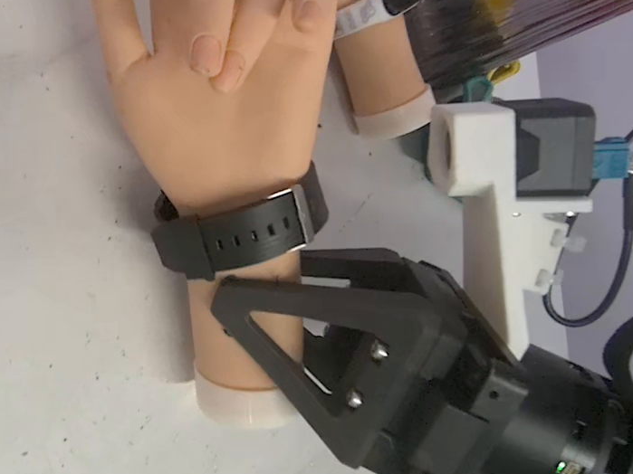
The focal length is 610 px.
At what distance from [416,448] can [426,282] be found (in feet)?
0.21

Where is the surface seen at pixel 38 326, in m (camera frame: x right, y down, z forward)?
(-0.113, 0.036, 0.236)

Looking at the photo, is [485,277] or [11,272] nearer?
[11,272]

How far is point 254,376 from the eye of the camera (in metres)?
0.28

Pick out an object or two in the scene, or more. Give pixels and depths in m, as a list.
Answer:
- watch (232, 234): 0.250 m

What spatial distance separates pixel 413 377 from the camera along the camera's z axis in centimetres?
25.7

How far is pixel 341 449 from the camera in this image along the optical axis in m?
0.27

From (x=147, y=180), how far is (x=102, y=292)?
0.06 metres

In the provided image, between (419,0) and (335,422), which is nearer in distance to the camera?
(335,422)

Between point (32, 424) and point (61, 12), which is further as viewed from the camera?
point (61, 12)

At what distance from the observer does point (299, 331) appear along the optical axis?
28.2 centimetres

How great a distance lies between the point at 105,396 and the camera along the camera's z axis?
0.26 metres

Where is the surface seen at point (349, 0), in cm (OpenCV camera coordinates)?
(1.7, -13.8, 39.9)

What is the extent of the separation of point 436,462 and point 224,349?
0.285 ft

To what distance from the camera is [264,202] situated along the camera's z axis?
25.0 cm

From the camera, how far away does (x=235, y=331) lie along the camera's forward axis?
264 mm

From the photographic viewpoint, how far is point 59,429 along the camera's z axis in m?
0.24

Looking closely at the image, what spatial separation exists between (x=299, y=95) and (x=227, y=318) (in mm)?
91
